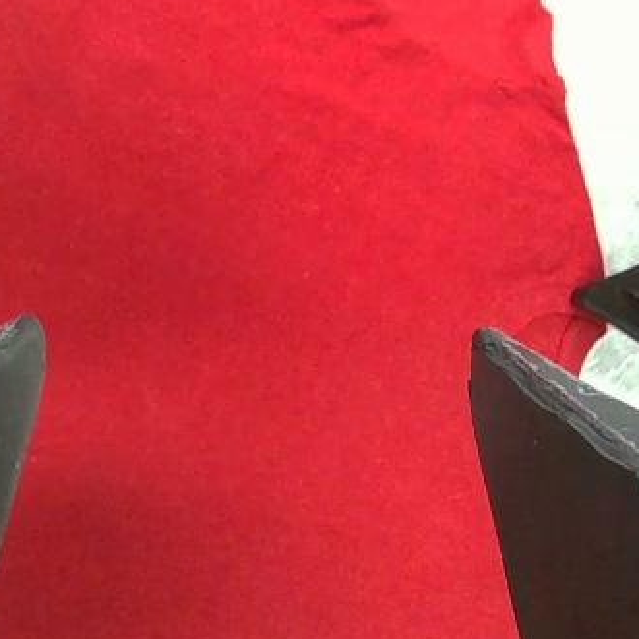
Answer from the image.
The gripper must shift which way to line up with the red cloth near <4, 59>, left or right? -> Left
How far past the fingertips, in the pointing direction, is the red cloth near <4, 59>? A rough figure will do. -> Approx. 22 cm
